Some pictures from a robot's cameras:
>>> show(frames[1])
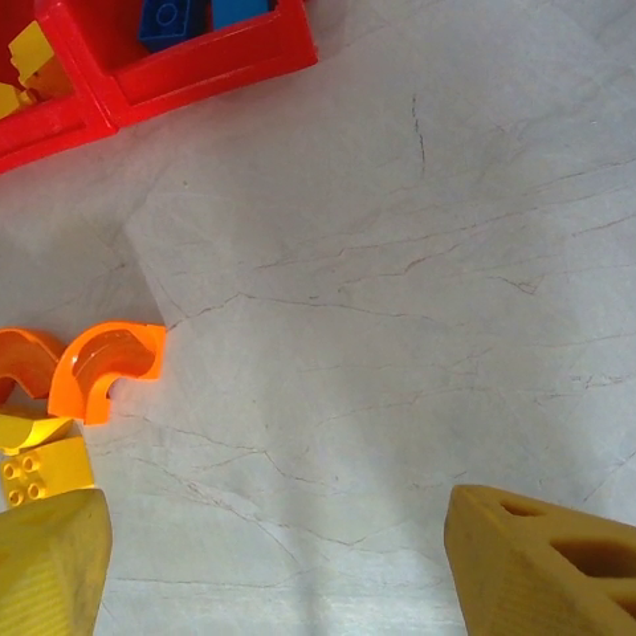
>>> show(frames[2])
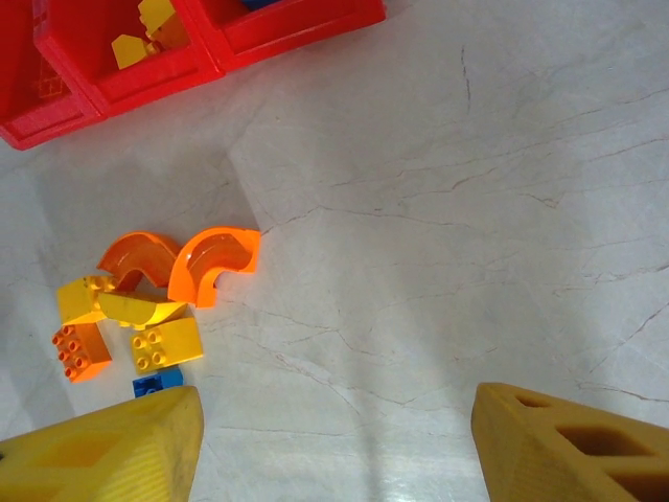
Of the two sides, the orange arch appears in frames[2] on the left.
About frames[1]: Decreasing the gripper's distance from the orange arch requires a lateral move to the left.
